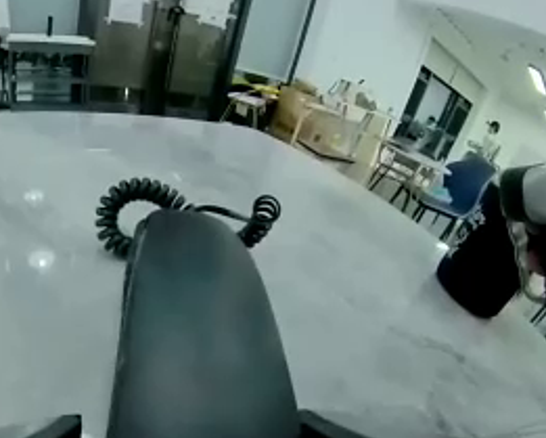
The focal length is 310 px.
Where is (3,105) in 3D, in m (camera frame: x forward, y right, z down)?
(2.093, -2.275, -1.108)

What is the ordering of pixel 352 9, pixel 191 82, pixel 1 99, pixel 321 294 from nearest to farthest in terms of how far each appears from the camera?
pixel 321 294
pixel 1 99
pixel 191 82
pixel 352 9

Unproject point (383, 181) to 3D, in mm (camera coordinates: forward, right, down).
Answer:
(3163, 1078, -372)

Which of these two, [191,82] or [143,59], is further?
[191,82]

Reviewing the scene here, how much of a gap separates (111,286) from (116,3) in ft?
10.749

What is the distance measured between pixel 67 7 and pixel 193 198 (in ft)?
10.227

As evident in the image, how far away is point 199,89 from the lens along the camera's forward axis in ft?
10.893

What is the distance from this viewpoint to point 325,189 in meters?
0.461

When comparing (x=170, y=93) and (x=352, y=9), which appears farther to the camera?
(x=352, y=9)

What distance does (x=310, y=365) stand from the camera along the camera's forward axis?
0.551 ft

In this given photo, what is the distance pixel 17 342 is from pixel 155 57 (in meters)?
3.403

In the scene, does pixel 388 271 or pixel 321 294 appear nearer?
pixel 321 294

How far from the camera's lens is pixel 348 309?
22.9cm

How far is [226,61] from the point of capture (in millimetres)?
3304

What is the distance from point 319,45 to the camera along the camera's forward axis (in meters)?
3.710

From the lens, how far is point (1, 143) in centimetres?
27.8

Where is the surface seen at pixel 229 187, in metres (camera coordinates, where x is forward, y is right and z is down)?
(0.352, -0.048, -0.035)

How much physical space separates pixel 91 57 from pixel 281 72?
7.441ft

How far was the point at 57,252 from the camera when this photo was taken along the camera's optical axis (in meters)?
0.168

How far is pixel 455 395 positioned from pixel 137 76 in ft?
11.223

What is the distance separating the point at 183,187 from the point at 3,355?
0.775 ft

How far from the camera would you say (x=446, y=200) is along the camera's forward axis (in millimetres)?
2225

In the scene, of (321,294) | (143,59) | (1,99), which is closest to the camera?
(321,294)
